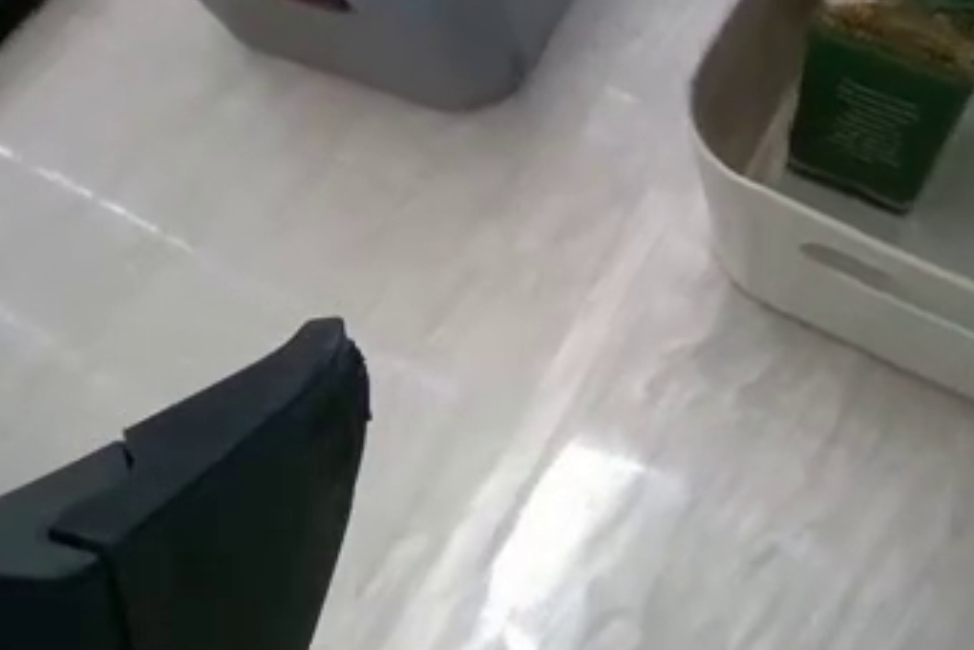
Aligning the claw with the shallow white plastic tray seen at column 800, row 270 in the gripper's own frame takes 1.6 inches right and 1.5 inches down.
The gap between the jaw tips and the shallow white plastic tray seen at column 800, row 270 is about 5.0 inches.
